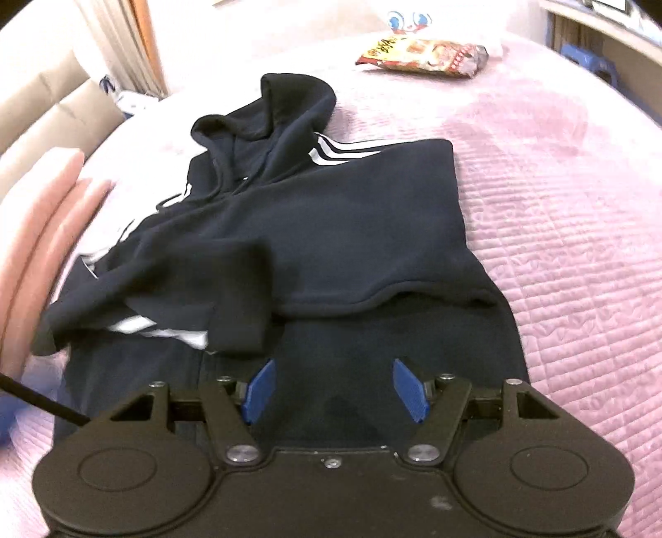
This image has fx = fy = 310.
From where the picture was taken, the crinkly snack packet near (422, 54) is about 45.9cm away.
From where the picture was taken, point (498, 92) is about 41.2cm away.
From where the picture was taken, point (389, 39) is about 49.5cm away.
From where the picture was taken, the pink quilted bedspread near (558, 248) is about 22.6cm away.
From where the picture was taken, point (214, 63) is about 141.4cm away.
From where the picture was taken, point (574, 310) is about 19.0cm away.
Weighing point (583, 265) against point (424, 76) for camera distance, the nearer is point (583, 265).
